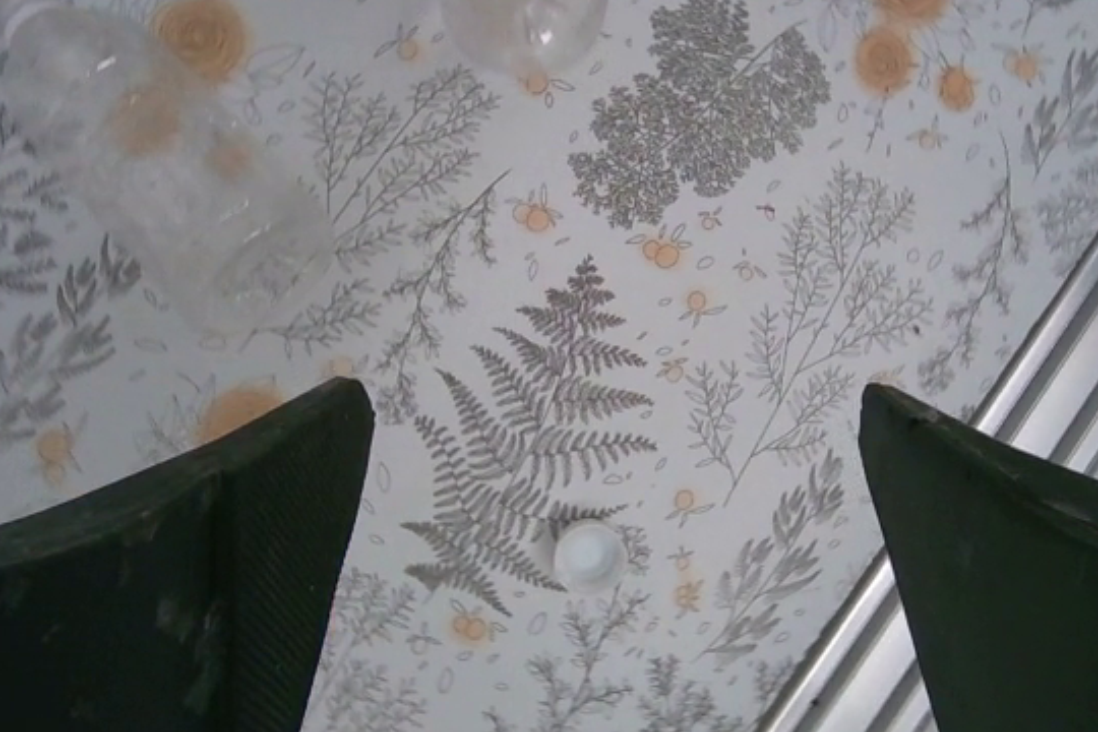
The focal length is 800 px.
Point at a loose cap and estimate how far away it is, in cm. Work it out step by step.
Location: (588, 556)
Endpoints: (589, 521), (589, 594)
Span in pixels = 594 − 521 = 73 px
Actual span ≈ 3.3 cm
Depth = focal length × actual span ÷ span in pixels = 800 × 3.3 ÷ 73 = 36.2 cm
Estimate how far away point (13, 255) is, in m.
0.33
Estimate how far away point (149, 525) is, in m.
0.08
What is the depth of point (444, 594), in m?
0.34
